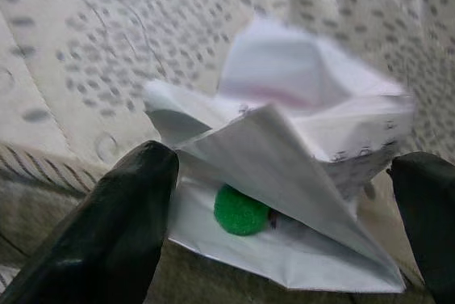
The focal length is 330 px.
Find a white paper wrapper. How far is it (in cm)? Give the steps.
Location: (302, 123)
Edge pixels: (173, 147), (389, 159)
Size in the image = √((389 - 173)² + (159 - 147)²) = 216 px
Physical size ≈ 6.3 cm
Depth = focal length · physical size / size in the image = 330 · 6.3 / 216 = 9.6 cm
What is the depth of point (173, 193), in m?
0.102
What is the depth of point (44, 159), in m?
0.118
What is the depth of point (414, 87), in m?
0.174
